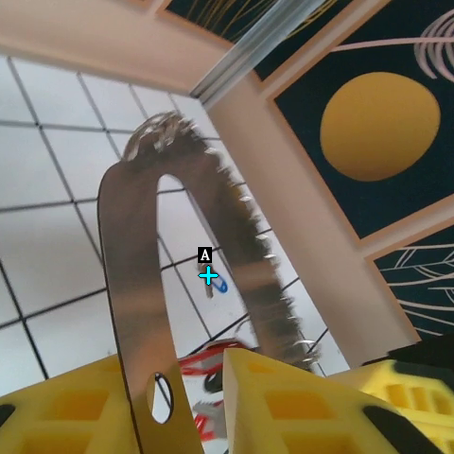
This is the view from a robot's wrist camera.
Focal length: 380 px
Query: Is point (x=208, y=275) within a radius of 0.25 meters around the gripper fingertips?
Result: No
